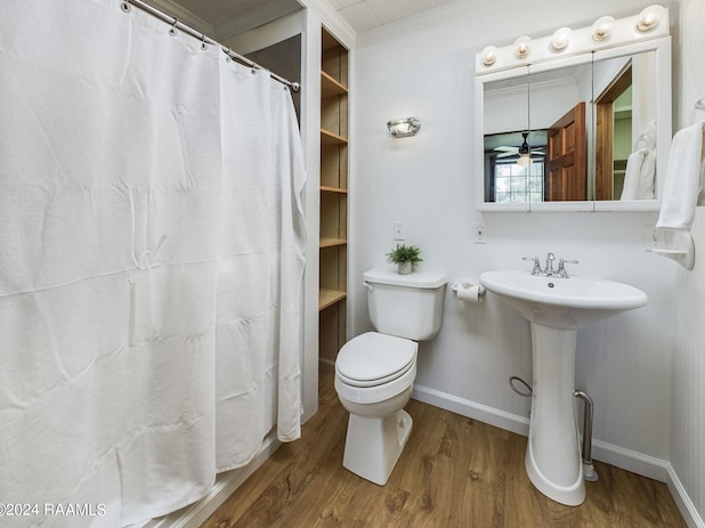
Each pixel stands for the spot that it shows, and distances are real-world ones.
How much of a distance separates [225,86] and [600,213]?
1709 mm

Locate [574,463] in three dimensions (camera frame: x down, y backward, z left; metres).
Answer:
(0.83, -1.28, -0.93)

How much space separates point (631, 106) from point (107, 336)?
2.14 m

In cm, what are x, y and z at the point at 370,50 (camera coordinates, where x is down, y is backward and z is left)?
(-138, -198, -12)

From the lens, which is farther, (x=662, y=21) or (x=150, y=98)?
(x=662, y=21)

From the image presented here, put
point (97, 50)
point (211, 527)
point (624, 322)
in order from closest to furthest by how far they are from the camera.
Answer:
point (97, 50), point (211, 527), point (624, 322)

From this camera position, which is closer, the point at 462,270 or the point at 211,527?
the point at 211,527

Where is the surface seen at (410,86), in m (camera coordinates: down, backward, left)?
(-1.08, -1.85, -0.35)

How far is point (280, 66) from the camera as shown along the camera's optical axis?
5.39 feet

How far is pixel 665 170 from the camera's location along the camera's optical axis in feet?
4.08

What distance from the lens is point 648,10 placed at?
1.25 m

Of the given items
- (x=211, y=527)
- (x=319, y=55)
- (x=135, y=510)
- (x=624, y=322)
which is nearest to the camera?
(x=135, y=510)

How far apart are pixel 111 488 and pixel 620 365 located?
80.2 inches

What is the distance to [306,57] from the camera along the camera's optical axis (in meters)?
1.58

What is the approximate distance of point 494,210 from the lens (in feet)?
5.23

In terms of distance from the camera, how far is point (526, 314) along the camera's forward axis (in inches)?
50.0

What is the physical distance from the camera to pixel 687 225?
3.25 feet

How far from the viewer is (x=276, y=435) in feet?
5.17

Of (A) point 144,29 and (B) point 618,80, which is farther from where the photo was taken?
(B) point 618,80

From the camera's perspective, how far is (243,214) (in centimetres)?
125

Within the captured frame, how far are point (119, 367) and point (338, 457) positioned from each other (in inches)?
41.9

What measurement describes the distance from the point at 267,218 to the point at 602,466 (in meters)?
1.94

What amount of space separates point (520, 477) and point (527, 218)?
1.22 meters
